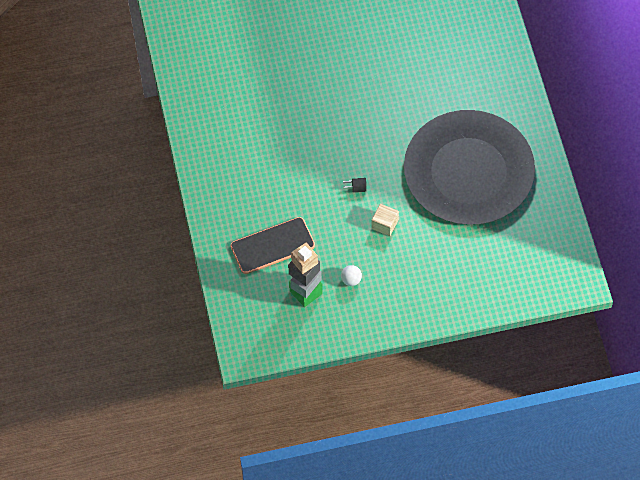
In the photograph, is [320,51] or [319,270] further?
[320,51]

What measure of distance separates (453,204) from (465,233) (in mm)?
65

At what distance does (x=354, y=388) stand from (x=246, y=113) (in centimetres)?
81.1

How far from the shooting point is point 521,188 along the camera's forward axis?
166.55 inches

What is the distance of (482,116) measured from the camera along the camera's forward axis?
4303 mm

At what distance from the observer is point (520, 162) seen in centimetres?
426.1

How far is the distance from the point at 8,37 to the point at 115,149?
420 mm

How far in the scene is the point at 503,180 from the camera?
4.253 meters

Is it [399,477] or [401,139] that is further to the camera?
[401,139]

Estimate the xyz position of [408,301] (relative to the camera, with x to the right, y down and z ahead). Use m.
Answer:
(0.170, 0.118, 4.141)

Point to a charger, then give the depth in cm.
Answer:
[357,185], 422.6 cm

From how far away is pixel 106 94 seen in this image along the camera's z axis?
520.5 cm

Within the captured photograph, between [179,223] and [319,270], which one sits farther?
[179,223]

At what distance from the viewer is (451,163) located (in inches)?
168.21

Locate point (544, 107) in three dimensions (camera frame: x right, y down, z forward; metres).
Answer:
(0.451, -0.266, 4.333)

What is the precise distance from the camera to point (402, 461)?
3.773 meters

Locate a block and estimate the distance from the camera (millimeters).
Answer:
(384, 219), 4177 millimeters

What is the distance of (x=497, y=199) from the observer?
4.230 metres

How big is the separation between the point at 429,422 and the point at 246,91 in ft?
3.226
